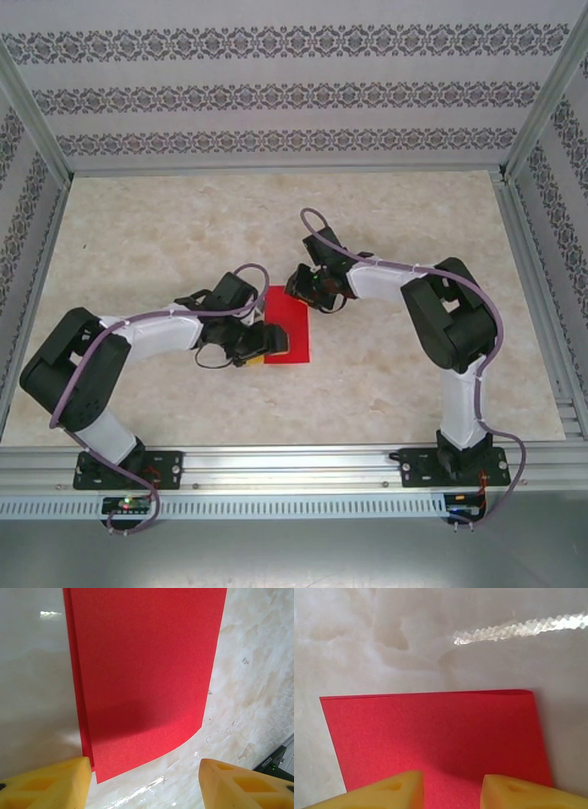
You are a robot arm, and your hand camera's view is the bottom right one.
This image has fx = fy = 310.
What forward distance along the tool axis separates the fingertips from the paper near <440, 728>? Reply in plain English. The forward distance from the fingertips along the gripper's axis to the paper near <440, 728> is 10 mm.
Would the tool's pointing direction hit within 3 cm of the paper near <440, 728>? yes
